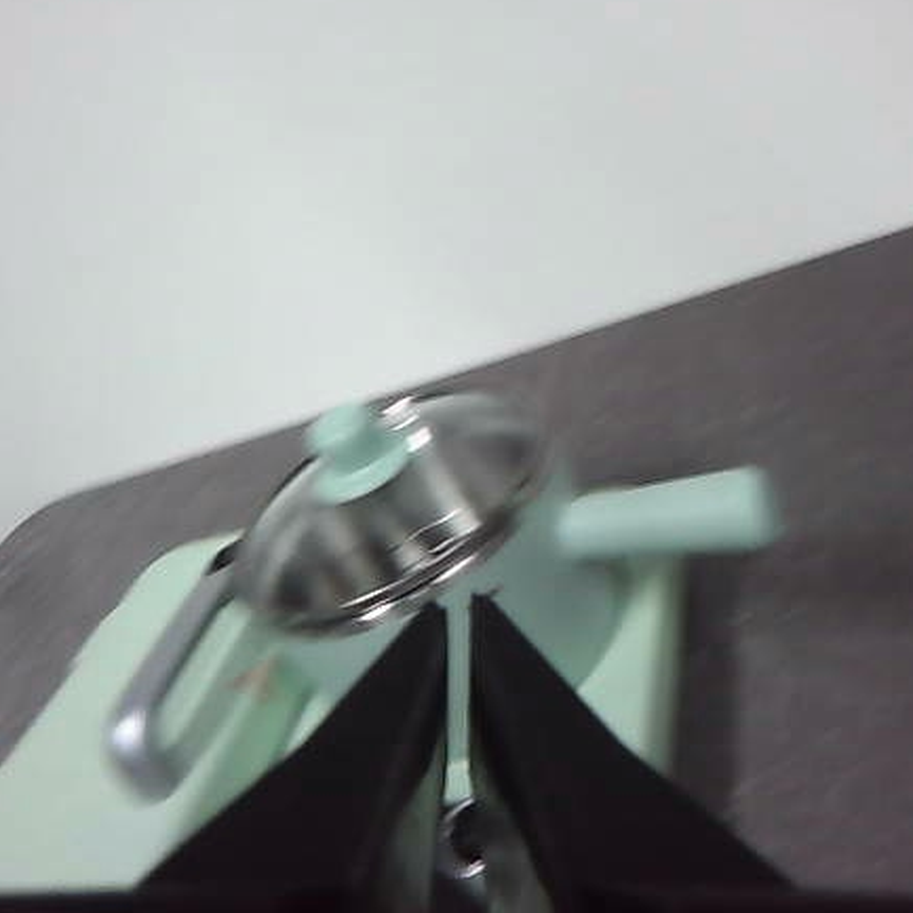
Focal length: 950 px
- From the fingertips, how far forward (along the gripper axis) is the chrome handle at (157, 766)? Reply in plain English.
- The approach-axis offset between the TCP and the chrome handle at (157, 766) is 22.1cm.
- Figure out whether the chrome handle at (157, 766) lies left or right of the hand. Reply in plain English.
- In this image, the chrome handle at (157, 766) sits on the gripper's left.
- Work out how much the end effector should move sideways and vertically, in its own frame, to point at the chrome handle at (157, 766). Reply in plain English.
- Aligning the claw with the chrome handle at (157, 766) in the gripper frame takes 12.7cm to the left and 22.1cm down.
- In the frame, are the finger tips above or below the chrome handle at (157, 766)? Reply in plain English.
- The finger tips appear above the chrome handle at (157, 766) in the frame.
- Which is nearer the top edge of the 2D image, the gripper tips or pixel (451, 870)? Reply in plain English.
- The gripper tips are closer to the top edge than pixel (451, 870).
